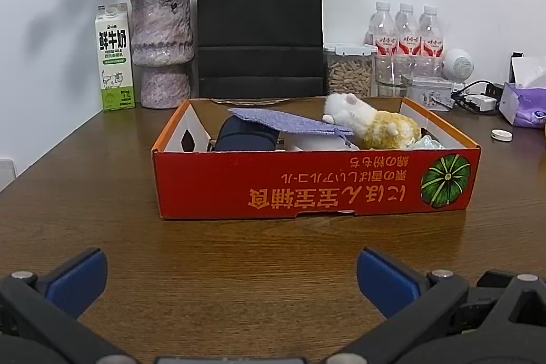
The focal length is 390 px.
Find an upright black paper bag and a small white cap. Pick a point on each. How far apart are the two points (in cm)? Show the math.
Upright black paper bag: pixel (260, 22), depth ≈ 75.7 cm
Small white cap: pixel (500, 134), depth ≈ 57.9 cm
Gap across the image ≈ 47.7 cm
Depth gap = 75.7 - 57.9 = 17.8 cm
Total distance = sqrt(gap across the image^2 + depth gap^2) = sqrt(47.7^2 + 17.8^2) = 50.9 cm
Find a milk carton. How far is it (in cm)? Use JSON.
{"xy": [116, 59], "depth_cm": 80.7}
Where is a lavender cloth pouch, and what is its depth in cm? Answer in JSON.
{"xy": [289, 121], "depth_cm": 47.8}
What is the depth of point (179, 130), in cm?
45.9
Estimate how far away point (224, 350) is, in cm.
22.7
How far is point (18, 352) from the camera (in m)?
0.06
